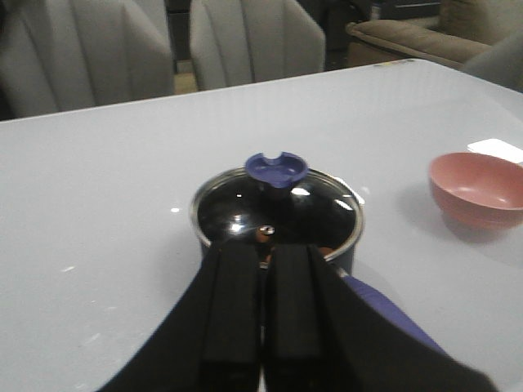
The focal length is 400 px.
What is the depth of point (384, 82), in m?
0.975
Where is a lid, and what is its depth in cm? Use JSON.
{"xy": [282, 216], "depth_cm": 37.7}
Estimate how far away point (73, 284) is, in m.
0.431
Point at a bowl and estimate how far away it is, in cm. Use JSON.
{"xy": [476, 188], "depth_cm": 54.7}
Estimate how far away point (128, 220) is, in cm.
52.2
